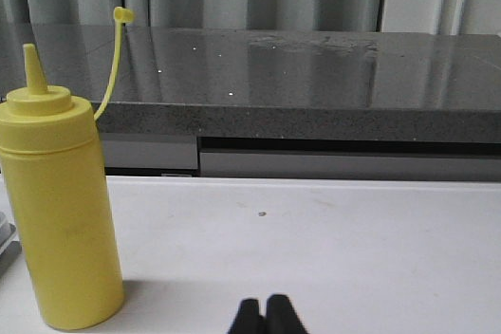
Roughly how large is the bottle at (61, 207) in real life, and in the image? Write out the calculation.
Real size ≈ 19.9 cm
Endpoints: (25, 45), (88, 325)
Apparent size = sqrt((88 - 25)^2 + (325 - 45)^2) = 287 px
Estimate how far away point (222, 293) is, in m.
0.39
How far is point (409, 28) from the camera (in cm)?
108.0
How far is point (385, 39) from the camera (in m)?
0.99
